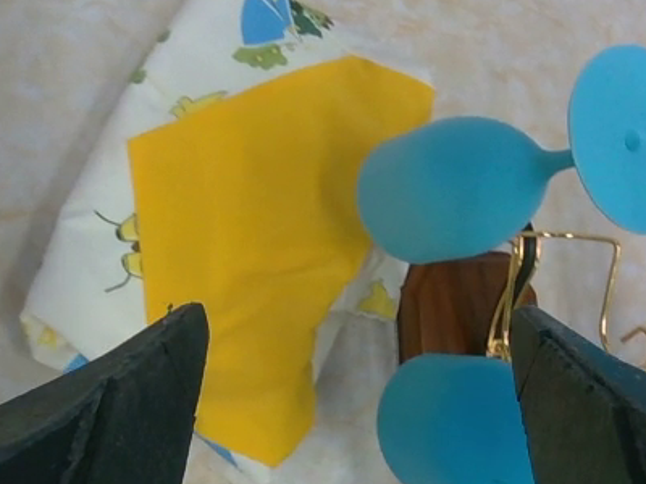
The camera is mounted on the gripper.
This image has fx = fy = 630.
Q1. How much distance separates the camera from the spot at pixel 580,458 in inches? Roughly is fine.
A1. 4

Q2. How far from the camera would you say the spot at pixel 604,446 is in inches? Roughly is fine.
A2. 4

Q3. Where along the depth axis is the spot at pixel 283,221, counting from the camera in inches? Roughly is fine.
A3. 17

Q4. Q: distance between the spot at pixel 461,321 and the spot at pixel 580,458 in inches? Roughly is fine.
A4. 16

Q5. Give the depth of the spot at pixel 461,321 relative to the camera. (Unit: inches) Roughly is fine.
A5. 20

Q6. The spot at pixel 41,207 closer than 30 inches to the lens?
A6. Yep.

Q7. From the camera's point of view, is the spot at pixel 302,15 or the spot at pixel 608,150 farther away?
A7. spot at pixel 302,15

